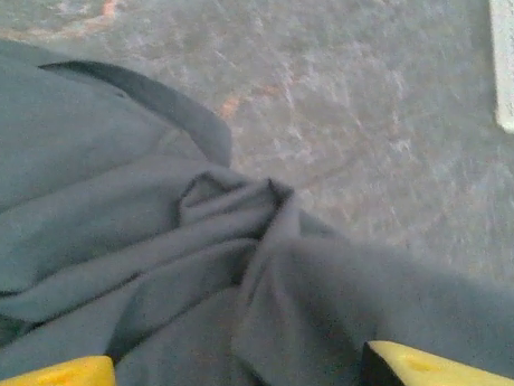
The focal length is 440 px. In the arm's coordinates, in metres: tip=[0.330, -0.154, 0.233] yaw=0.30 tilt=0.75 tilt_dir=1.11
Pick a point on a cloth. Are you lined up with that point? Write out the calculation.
Cloth: at (68, 217)
Where the gripper would land if lowered straight down: (69, 285)
Gap right in the picture ~ 0.001 m
Gap up in the picture ~ 0.038 m
Picture right, in the arm's axes = (cos(yaw), sin(yaw)) = (cos(0.30), sin(0.30)) = (0.955, 0.296)
Picture up, in the arm's axes = (-sin(yaw), cos(yaw)) = (-0.296, 0.955)
Move = gap right * picture right + gap up * picture up = 0.001 * (0.955, 0.296) + 0.038 * (-0.296, 0.955) = (-0.010, 0.037) m
Target = tip + move = (0.330, -0.154) + (-0.010, 0.037) = (0.320, -0.117) m
Length of the move = sqrt((-0.010)**2 + 0.037**2) = 0.038 m
Lined up (within 0.02 m)? 0.038 >= 0.02, so no
